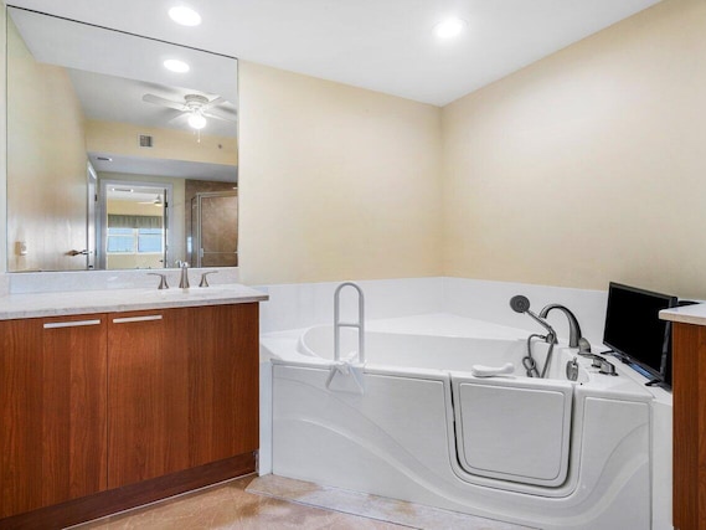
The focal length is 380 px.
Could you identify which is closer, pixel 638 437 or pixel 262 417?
pixel 638 437

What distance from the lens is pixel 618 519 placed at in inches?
59.0

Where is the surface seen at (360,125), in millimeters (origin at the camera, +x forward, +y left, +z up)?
(2946, -55, 1076)

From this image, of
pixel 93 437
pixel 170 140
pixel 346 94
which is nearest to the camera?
pixel 93 437

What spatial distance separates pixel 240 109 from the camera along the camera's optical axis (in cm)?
249

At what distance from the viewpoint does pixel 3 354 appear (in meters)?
1.42

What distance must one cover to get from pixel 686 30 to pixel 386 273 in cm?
216

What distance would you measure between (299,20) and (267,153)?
823 millimetres

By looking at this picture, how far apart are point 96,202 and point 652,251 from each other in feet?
9.96

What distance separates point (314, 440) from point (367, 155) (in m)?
2.06

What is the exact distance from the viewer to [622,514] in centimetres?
149

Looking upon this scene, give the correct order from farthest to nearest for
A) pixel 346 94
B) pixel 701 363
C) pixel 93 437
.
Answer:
pixel 346 94 → pixel 93 437 → pixel 701 363

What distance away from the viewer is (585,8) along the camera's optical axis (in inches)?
78.9

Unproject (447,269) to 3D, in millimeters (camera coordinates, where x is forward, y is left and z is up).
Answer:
(3288, -806, -43)

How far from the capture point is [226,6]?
1.93m

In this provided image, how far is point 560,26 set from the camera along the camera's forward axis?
217 centimetres

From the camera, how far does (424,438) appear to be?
70.4 inches

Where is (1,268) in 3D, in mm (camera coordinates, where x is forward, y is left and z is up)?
(1862, 1767, -19)

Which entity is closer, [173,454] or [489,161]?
[173,454]

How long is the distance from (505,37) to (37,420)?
3015 millimetres

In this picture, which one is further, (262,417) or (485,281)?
(485,281)

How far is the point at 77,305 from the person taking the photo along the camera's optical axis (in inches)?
61.5

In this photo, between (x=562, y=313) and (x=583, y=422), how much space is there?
95 centimetres
